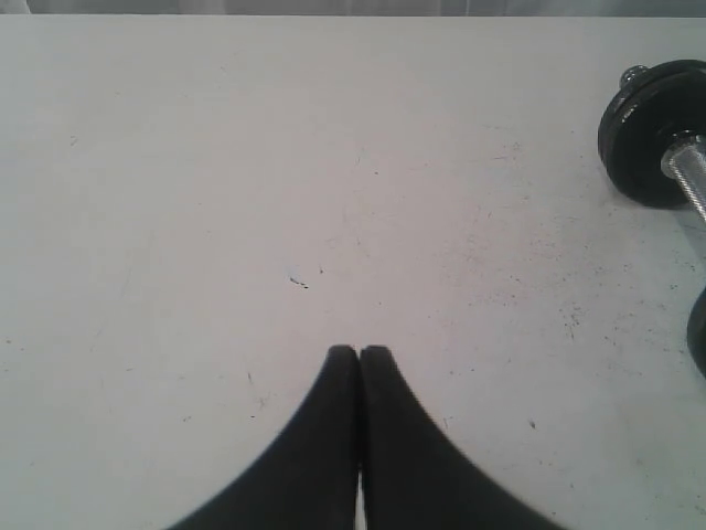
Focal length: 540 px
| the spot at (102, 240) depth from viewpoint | 34.0 cm |
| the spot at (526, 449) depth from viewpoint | 24.1 cm |
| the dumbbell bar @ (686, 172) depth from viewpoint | 33.3 cm |
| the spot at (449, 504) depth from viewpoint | 6.5 cm |
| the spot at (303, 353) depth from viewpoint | 27.7 cm |
